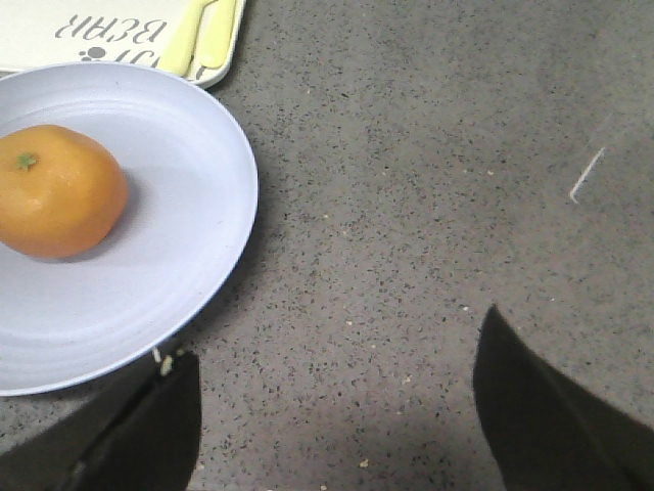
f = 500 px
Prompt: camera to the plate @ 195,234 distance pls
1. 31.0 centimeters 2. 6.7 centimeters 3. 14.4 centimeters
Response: 1.

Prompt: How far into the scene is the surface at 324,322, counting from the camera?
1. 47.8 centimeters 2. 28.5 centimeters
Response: 2.

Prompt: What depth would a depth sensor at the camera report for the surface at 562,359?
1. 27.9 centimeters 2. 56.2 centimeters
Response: 1.

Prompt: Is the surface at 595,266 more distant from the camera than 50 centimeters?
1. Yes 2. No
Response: 2.

